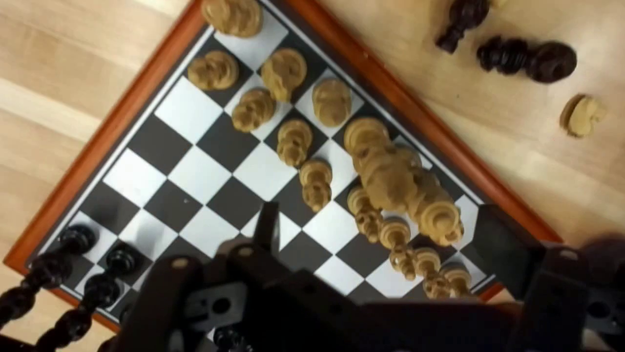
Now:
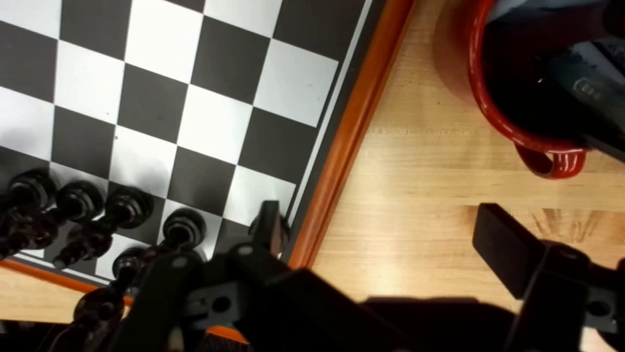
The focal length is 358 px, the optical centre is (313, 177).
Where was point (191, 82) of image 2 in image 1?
hidden
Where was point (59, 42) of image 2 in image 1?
hidden
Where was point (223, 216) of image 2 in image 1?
out of view
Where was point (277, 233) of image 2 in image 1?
on the gripper
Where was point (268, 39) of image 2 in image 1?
hidden
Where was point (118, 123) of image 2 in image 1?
hidden
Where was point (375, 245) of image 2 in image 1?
out of view
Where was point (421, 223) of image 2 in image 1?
out of view
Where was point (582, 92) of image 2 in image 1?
out of view
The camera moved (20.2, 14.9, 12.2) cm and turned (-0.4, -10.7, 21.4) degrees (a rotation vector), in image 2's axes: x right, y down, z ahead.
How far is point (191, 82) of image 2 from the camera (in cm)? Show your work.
Match in image 1: hidden, so can't triangulate
Estimated depth ≈ 21.2 cm
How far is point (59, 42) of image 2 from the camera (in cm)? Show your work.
Match in image 1: hidden, so can't triangulate
Estimated depth ≈ 20.9 cm
